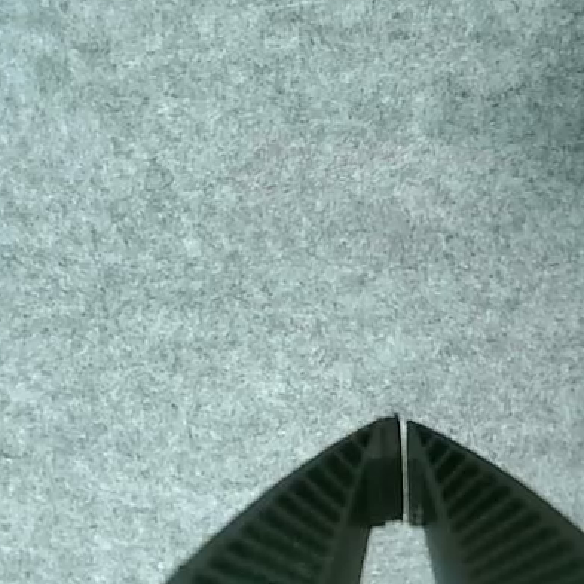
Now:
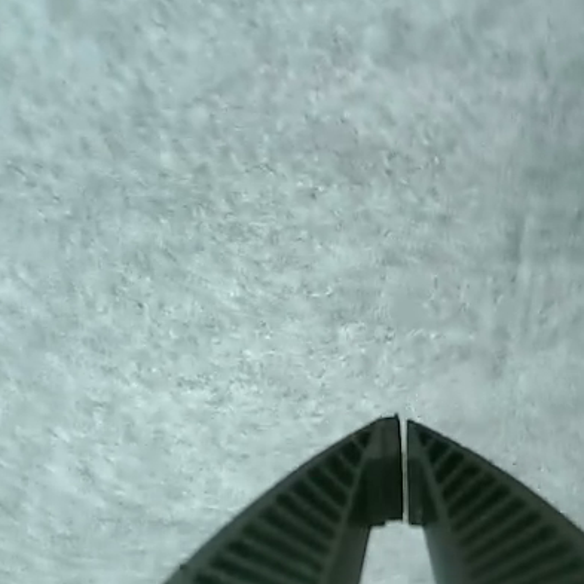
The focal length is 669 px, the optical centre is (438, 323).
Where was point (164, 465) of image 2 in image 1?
hidden
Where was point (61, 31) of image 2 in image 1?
[51, 106]
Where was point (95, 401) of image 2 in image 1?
[133, 507]
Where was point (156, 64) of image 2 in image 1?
[169, 141]
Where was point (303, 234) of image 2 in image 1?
[353, 325]
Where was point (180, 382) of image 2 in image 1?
[225, 484]
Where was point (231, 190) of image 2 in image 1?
[267, 280]
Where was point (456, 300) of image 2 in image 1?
[528, 390]
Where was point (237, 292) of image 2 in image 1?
[281, 388]
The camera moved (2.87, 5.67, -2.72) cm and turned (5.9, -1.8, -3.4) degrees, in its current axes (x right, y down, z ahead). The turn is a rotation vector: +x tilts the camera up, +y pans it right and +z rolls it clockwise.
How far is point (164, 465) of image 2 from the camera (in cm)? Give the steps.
In image 1: hidden, so can't triangulate
Estimated depth ~ 27.7 cm
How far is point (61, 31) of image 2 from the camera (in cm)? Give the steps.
In image 1: (51, 106)
Lens distortion: small
Corrected for the turn = (51, 106) rotated by (-5.9, 1.8, 3.4) degrees = (100, 162)
Disparity in y = 162 - 31 = 131 px
Pixels from centre = 162 - 323 = -161 px
Depth = (focal length * move down - pixels from centre * move ahead) / disparity = (669 * 5.67 - (-161) * (-2.72)) / 131 = (3793.23 - 437.92) / 131 = 3355.31 / 131 = 25.6 cm
